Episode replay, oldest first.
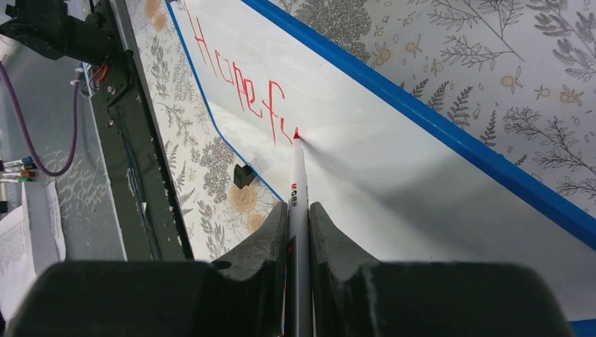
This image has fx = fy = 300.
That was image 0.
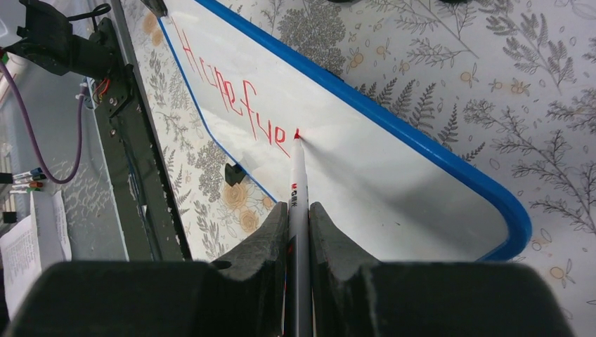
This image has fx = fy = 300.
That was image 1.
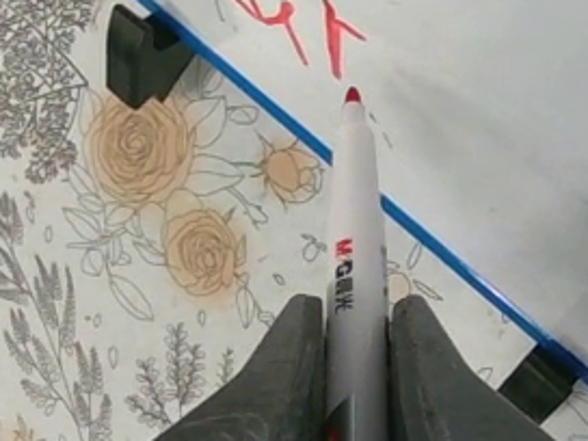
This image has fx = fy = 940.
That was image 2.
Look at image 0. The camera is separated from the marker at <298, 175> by 157 millimetres.
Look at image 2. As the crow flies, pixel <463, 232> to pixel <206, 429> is 137 millimetres.
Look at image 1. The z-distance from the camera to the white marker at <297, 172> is 158 millimetres.
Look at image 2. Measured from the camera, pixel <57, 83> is 320 millimetres away.
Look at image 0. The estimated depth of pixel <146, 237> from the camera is 448 millimetres.
